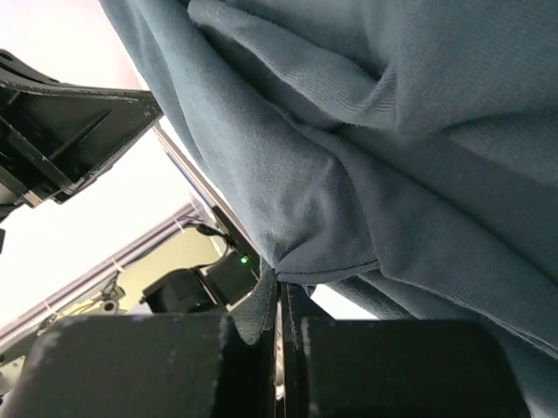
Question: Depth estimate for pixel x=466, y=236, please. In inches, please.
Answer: 3.8 in

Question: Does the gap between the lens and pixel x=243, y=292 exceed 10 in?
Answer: yep

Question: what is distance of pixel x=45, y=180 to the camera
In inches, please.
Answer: 8.9 in

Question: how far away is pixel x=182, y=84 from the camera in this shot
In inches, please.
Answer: 5.8 in

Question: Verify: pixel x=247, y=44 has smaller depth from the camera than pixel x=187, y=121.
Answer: yep

